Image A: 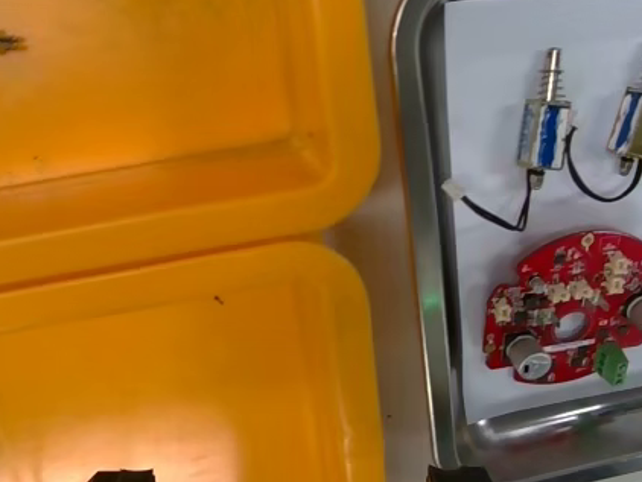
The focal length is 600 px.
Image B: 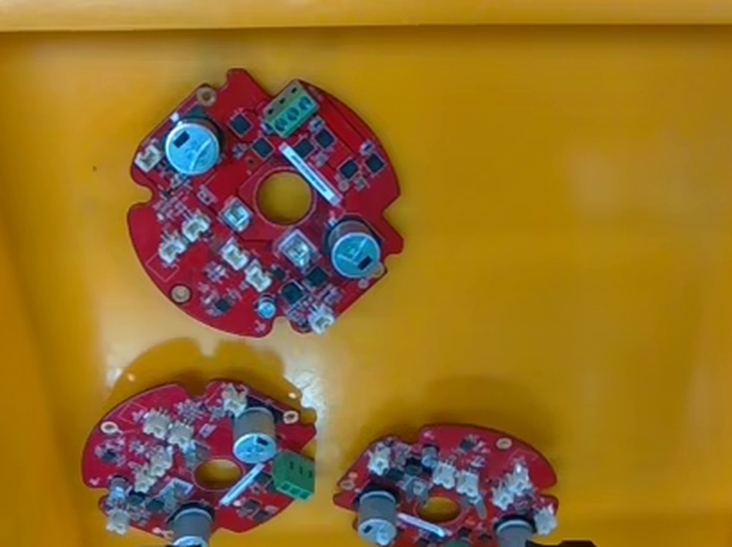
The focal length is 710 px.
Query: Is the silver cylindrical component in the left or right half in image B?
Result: left
